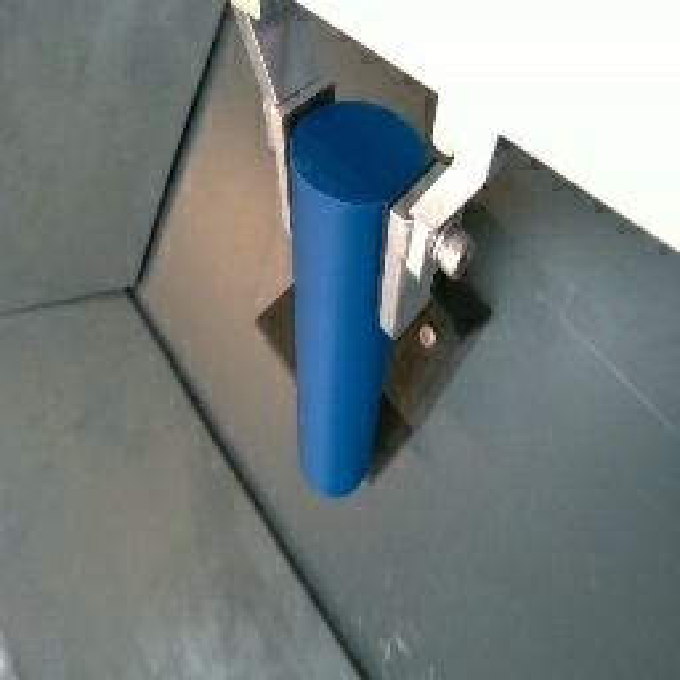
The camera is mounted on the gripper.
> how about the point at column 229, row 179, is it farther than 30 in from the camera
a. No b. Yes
a
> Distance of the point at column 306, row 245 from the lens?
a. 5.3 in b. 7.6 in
a
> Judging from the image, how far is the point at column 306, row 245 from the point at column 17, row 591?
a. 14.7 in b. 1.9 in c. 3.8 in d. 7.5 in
a
